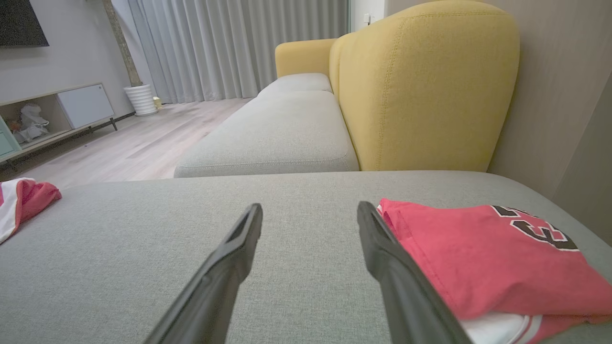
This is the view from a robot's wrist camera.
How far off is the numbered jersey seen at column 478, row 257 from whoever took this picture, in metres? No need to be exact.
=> 0.22 metres
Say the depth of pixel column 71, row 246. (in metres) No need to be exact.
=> 0.34 metres
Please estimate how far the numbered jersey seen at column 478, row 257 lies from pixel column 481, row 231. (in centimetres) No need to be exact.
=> 4 centimetres
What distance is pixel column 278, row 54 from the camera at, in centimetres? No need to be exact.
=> 261 centimetres
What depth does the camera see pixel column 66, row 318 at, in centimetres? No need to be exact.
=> 24 centimetres
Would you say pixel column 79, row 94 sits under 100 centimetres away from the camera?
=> No
